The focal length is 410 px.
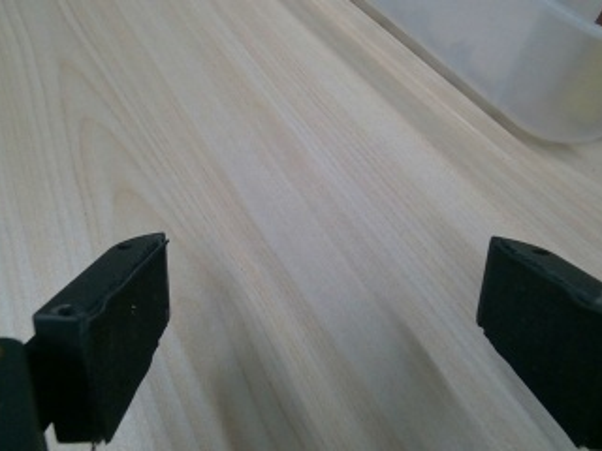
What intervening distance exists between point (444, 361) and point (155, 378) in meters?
0.084

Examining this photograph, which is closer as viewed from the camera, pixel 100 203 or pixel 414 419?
pixel 414 419

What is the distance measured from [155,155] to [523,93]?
0.454ft

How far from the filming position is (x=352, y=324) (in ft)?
0.412

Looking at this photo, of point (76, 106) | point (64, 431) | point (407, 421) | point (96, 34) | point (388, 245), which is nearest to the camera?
point (64, 431)

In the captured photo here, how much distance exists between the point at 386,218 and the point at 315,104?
6.1 cm

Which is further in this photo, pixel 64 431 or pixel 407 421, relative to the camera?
pixel 407 421

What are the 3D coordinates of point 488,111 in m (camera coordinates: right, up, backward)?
(0.076, 0.046, -0.170)

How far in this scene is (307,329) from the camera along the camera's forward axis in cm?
12.5

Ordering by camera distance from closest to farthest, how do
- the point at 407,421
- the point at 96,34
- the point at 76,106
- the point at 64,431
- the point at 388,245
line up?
the point at 64,431 → the point at 407,421 → the point at 388,245 → the point at 76,106 → the point at 96,34

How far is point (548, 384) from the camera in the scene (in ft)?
0.257

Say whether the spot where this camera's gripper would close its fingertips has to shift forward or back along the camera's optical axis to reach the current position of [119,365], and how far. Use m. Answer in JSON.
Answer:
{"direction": "back", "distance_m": 0.045}

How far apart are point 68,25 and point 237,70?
96 mm

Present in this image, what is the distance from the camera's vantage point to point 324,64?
18.5 cm

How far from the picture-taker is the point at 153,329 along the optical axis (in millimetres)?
81

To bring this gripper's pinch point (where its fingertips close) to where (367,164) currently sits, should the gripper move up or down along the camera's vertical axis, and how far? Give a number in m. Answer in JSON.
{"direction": "up", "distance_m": 0.032}

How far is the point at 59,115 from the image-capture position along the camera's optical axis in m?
0.168

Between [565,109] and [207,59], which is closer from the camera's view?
[565,109]

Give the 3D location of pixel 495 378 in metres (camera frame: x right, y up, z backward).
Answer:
(0.055, -0.044, -0.118)

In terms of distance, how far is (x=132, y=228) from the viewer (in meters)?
0.141

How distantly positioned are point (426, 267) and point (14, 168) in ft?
0.521

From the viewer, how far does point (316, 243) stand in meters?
0.139

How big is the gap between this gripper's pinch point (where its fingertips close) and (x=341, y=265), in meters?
0.025

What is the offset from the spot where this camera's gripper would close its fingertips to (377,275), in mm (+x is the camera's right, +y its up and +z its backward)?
(21, -8, -21)

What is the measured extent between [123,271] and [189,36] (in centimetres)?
15.9

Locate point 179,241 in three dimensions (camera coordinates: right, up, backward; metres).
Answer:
(-0.042, -0.006, -0.139)

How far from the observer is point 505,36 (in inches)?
5.54
